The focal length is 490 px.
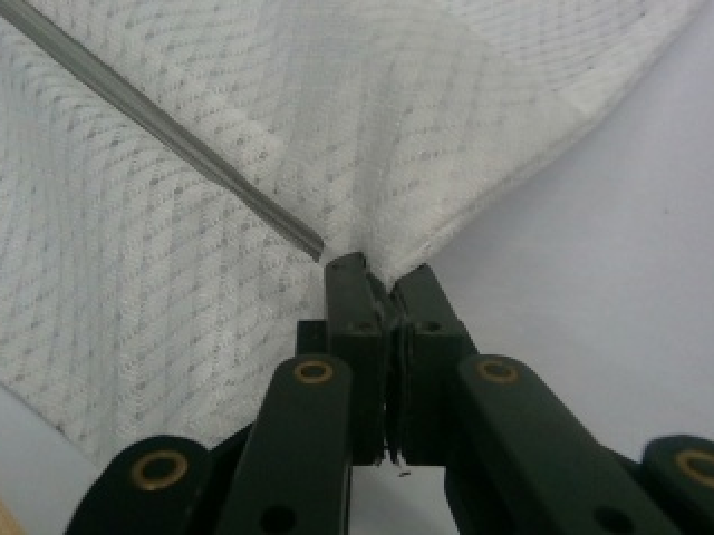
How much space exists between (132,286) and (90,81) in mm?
79

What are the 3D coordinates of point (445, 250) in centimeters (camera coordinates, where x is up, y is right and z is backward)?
(0.5, 2.5, -14.3)

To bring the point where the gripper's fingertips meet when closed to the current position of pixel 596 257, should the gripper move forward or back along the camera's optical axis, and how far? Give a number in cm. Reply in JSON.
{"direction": "forward", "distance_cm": 3.1}

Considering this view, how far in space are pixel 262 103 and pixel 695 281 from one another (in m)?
0.134

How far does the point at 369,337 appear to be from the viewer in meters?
0.075

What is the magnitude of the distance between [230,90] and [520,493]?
13.4cm

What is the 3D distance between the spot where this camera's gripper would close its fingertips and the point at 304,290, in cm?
1.5

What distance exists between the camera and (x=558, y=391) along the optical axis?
13.0 centimetres

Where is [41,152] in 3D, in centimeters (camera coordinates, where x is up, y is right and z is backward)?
(3.5, -9.7, -14.3)

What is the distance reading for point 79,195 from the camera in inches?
5.18

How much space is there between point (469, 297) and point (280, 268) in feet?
0.183

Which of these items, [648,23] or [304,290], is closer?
[304,290]

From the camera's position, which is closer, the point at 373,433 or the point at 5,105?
the point at 373,433

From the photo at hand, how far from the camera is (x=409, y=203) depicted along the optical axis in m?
0.101

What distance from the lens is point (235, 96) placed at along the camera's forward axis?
144 mm

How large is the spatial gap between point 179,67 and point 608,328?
0.479ft

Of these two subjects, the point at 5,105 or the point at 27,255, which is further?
the point at 5,105

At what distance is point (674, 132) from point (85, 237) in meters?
0.180

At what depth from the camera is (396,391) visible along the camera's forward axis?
80 millimetres

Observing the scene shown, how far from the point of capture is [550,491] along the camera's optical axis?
49 millimetres

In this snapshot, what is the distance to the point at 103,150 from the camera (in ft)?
0.431

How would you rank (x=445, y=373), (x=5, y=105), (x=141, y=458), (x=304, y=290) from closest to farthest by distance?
(x=141, y=458) → (x=445, y=373) → (x=304, y=290) → (x=5, y=105)

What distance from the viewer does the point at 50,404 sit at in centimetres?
11.3

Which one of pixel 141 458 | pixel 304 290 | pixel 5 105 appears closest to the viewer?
pixel 141 458

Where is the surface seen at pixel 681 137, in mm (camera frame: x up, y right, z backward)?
(41, 103, -158)

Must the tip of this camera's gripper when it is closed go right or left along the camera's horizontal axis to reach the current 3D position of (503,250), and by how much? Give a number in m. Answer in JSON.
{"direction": "right", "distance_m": 0.039}

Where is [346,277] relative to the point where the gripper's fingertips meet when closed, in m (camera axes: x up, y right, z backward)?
(0.005, -0.005, 0.020)
